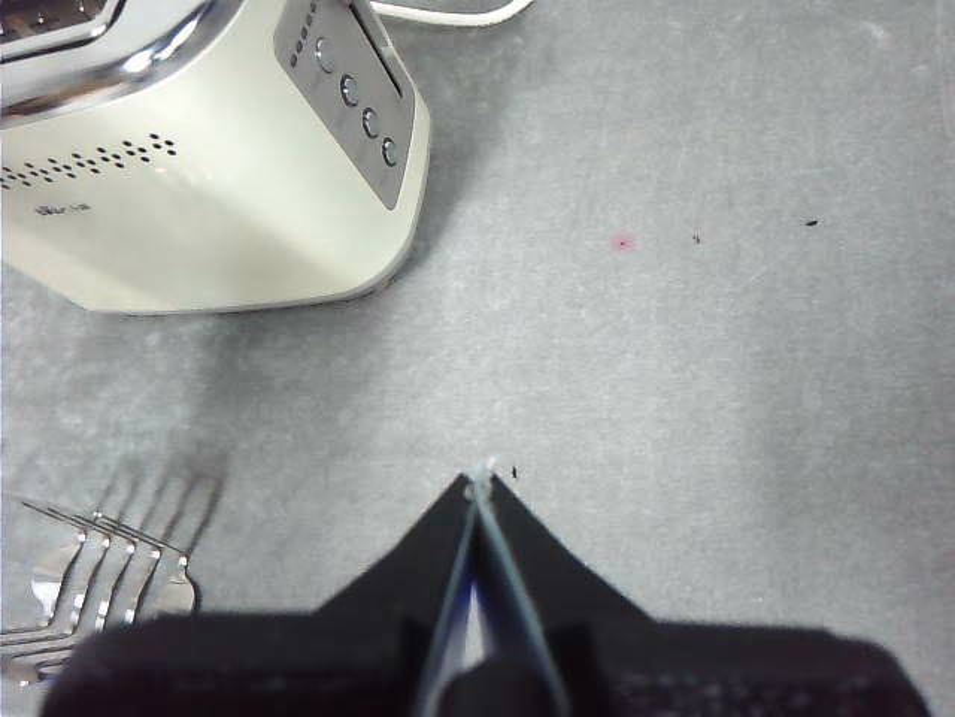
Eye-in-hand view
1. Panning which way, right or left, would be a mistake if you want the toaster @ column 214, row 156 centred in the shot?
right
2. Which side of the toaster @ column 214, row 156 would you tap to send it away from the middle of the picture, left or right?
right
